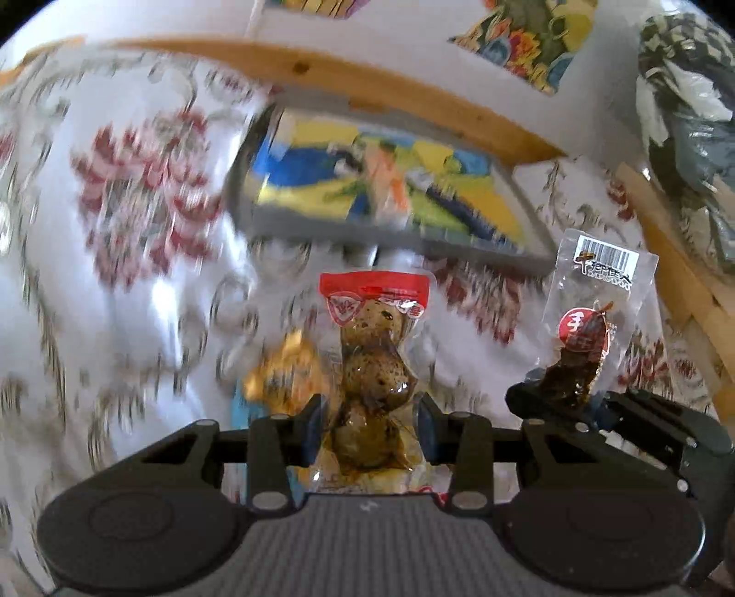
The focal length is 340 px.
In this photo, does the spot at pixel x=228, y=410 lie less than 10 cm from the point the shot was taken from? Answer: Nope
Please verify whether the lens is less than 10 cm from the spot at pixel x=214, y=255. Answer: Nope
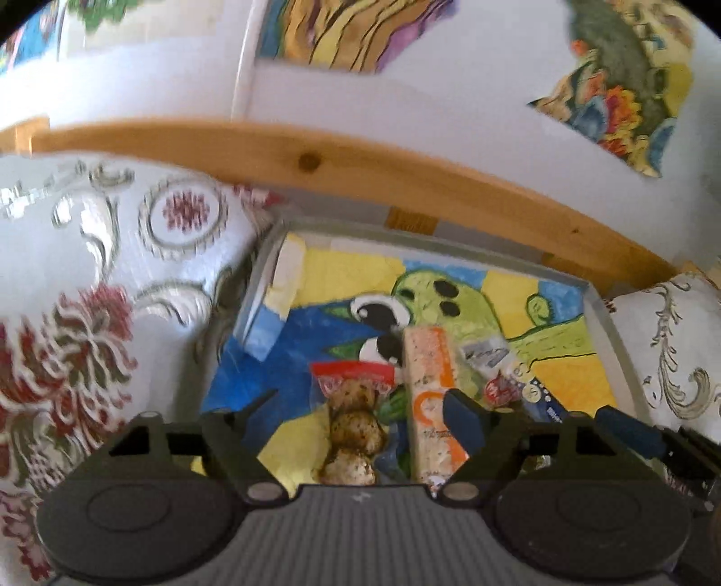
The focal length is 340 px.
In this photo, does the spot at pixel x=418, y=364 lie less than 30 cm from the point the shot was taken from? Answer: Yep
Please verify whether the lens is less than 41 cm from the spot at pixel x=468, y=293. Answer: Yep
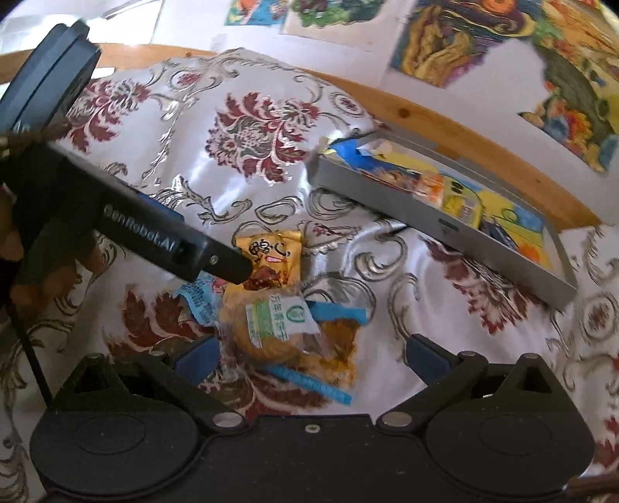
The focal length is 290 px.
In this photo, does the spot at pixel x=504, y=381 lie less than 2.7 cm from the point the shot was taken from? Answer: Nope
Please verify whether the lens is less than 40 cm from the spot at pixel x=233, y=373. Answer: Yep
